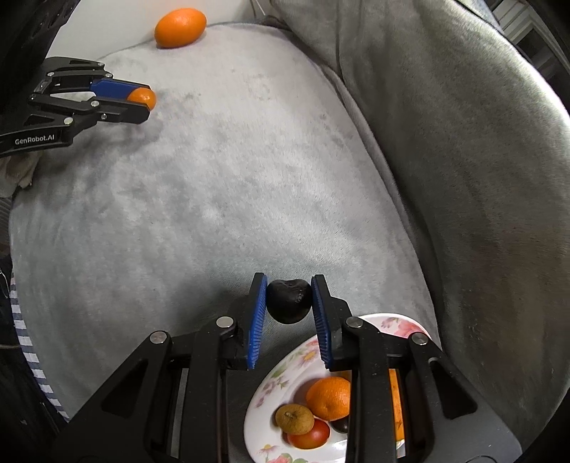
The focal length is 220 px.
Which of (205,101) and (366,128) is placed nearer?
(205,101)

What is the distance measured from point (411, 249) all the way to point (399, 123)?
0.13 m

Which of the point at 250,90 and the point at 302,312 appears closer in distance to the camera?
the point at 302,312

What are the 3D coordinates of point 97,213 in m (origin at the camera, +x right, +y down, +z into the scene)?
(-0.158, -0.009, 0.133)

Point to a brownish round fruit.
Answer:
[295,419]

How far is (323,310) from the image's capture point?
8.7 cm

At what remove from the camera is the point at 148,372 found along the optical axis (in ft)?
0.15

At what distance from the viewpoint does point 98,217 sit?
0.13m

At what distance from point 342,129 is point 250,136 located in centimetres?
9.8

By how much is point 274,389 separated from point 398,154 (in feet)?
0.76

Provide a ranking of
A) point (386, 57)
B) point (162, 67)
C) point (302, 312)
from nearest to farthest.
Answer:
point (302, 312) < point (386, 57) < point (162, 67)

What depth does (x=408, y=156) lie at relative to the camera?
18.0cm

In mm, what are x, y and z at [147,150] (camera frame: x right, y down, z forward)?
(-124, -67, 160)

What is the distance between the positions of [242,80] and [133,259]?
20.9 cm

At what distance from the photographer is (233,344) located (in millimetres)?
69

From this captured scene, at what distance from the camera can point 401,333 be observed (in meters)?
0.15

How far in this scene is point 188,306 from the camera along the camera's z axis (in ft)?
0.46

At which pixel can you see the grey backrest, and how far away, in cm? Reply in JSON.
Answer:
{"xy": [463, 178], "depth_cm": 12.8}

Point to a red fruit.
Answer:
[310, 436]

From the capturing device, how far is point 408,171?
0.613 feet

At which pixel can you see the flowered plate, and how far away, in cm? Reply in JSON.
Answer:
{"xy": [271, 388], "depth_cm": 11.3}
